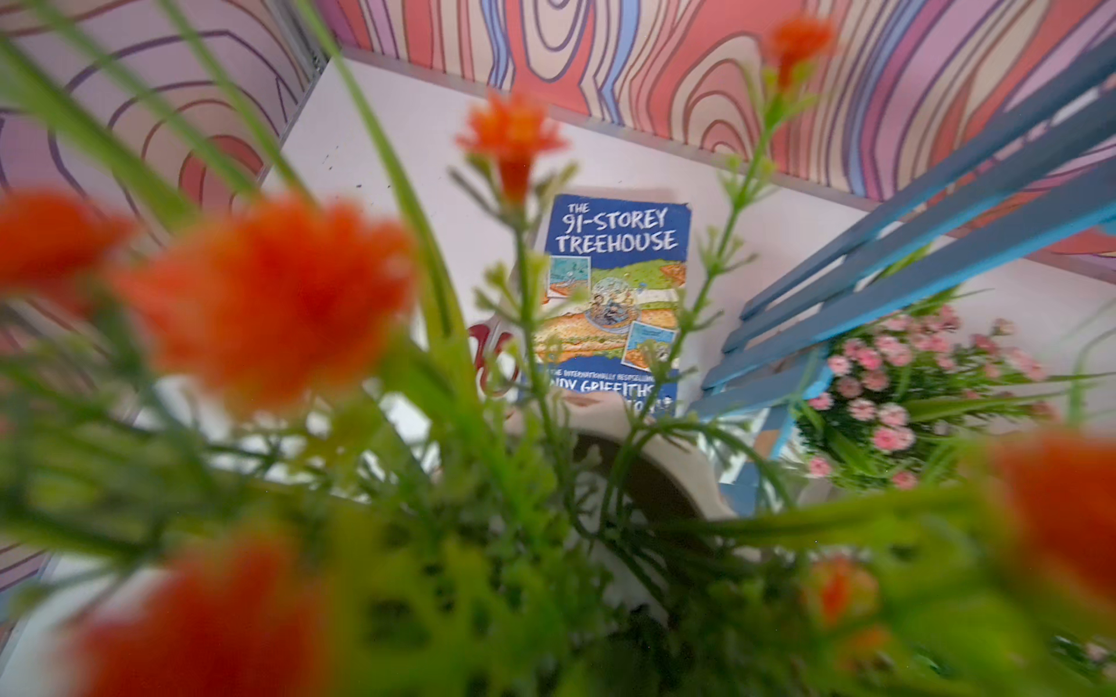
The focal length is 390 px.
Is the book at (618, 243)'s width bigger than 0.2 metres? No.
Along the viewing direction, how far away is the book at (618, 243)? 36.3 centimetres.
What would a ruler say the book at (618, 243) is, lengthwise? 17.4 centimetres.
